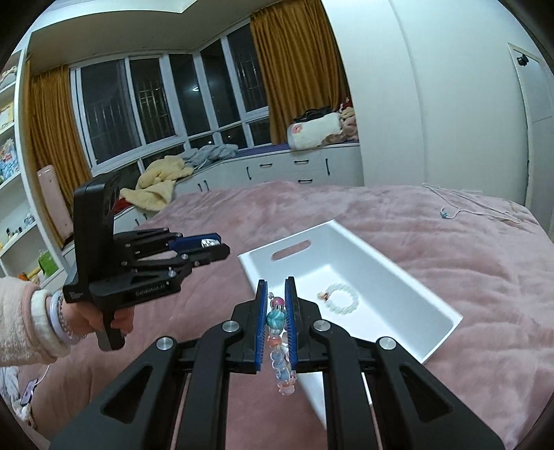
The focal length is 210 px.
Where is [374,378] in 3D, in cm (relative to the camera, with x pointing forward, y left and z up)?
(5.4, -3.3, -5.1)

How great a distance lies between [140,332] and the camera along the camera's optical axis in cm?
33.1

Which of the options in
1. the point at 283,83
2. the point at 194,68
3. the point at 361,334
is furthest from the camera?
the point at 194,68

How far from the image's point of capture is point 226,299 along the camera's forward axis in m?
0.382

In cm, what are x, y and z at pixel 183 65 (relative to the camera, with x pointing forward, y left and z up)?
(202.7, 127.4, 223.9)

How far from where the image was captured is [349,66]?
0.858 meters

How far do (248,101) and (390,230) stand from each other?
2495mm

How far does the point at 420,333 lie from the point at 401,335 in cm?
4.4

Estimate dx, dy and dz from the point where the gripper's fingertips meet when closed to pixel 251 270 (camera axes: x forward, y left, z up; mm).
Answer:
(182, 39, -23)

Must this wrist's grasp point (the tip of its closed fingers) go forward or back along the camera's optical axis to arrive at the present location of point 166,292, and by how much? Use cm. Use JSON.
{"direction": "forward", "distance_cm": 2.6}

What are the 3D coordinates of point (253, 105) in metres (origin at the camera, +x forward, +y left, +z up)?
(2.268, 0.283, 1.521)

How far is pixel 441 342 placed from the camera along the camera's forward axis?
145 mm

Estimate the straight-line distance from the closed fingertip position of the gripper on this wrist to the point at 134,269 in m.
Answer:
0.134

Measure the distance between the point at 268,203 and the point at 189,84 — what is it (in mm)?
2663

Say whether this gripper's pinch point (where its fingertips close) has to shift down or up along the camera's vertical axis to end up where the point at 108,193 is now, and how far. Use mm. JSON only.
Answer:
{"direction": "up", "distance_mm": 67}

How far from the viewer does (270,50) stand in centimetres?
157.9

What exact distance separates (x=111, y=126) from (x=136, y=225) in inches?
48.98

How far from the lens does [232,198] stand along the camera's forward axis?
2.514 feet

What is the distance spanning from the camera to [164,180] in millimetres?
1584

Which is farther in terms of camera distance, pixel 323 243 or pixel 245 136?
pixel 245 136

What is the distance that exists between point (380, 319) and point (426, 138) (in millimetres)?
1093

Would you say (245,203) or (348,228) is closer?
(348,228)

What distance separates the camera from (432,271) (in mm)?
320

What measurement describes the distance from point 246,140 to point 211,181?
0.879 metres

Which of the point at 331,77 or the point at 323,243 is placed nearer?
the point at 323,243

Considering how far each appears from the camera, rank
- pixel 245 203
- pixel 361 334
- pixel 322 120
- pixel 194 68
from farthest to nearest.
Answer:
pixel 194 68 > pixel 322 120 > pixel 245 203 > pixel 361 334

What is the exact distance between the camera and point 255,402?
215 millimetres
